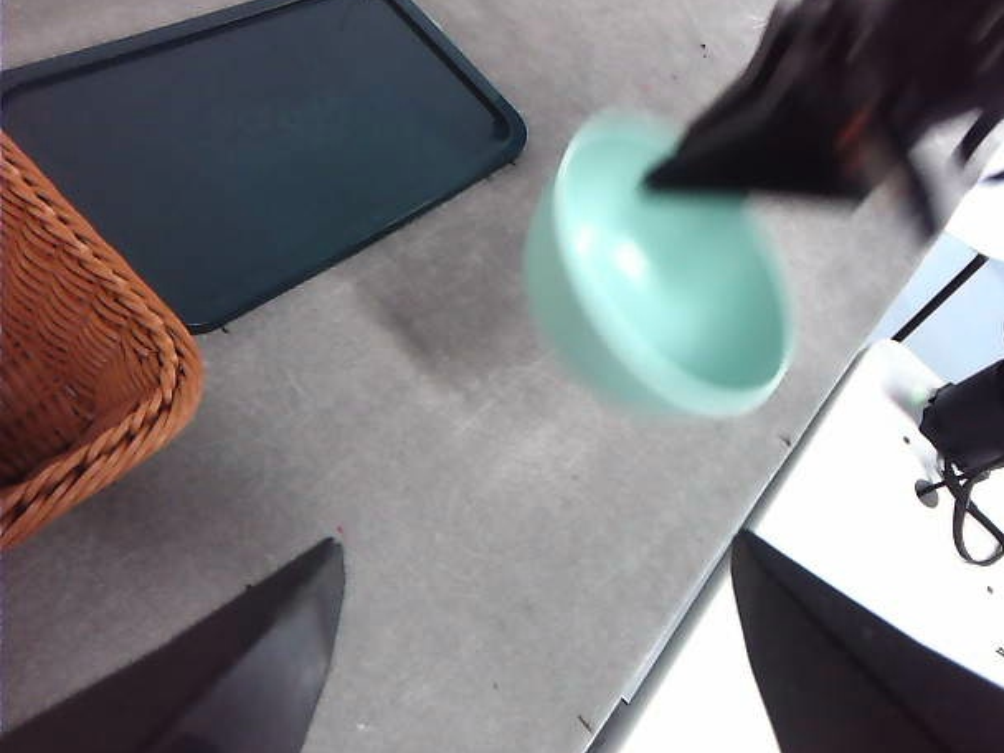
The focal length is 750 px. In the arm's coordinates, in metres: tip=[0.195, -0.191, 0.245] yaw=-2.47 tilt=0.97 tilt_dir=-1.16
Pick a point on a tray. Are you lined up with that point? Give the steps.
Tray: at (250, 129)
Where the gripper would land, going straight down: (352, 736)
Offset right in the image ~ -0.094 m
Offset up in the image ~ 0.291 m
Image right, in the arm's axes = (cos(yaw), sin(yaw)) = (cos(-2.47), sin(-2.47)) = (-0.783, -0.622)
Image up, in the arm's axes = (-sin(yaw), cos(yaw)) = (0.622, -0.783)
Move = offset right * image right + offset up * image up = -0.094 * (-0.783, -0.622) + 0.291 * (0.622, -0.783) = (0.255, -0.169) m
Target = tip + move = (0.195, -0.191) + (0.255, -0.169) = (0.450, -0.360) m
Length of the move = sqrt(0.255**2 + (-0.169)**2) = 0.306 m
Lined up (within 0.02 m)? 0.306 >= 0.02, so no
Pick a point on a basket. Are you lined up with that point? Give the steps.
Basket: at (68, 340)
Where the gripper would land, going straight down: (352, 736)
Offset right in the image ~ -0.133 m
Offset up in the image ~ 0.132 m
Image right, in the arm's axes = (cos(yaw), sin(yaw)) = (cos(-2.47), sin(-2.47)) = (-0.783, -0.622)
Image up, in the arm's axes = (-sin(yaw), cos(yaw)) = (0.622, -0.783)
Move = offset right * image right + offset up * image up = -0.133 * (-0.783, -0.622) + 0.132 * (0.622, -0.783) = (0.186, -0.021) m
Target = tip + move = (0.195, -0.191) + (0.186, -0.021) = (0.381, -0.212) m
Length of the move = sqrt(0.186**2 + (-0.021)**2) = 0.187 m
Lined up (within 0.02 m)? 0.187 >= 0.02, so no
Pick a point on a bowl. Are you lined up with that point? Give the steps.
Bowl: at (661, 268)
Where the gripper would land, going straight down: (352, 736)
Offset right in the image ~ 0.110 m
Offset up in the image ~ 0.198 m
Image right, in the arm's axes = (cos(yaw), sin(yaw)) = (cos(-2.47), sin(-2.47)) = (-0.783, -0.622)
Image up, in the arm's axes = (-sin(yaw), cos(yaw)) = (0.622, -0.783)
Move = offset right * image right + offset up * image up = 0.110 * (-0.783, -0.622) + 0.198 * (0.622, -0.783) = (0.037, -0.223) m
Target = tip + move = (0.195, -0.191) + (0.037, -0.223) = (0.232, -0.414) m
Length of the move = sqrt(0.037**2 + (-0.223)**2) = 0.226 m
Lined up (within 0.02 m)? 0.226 >= 0.02, so no
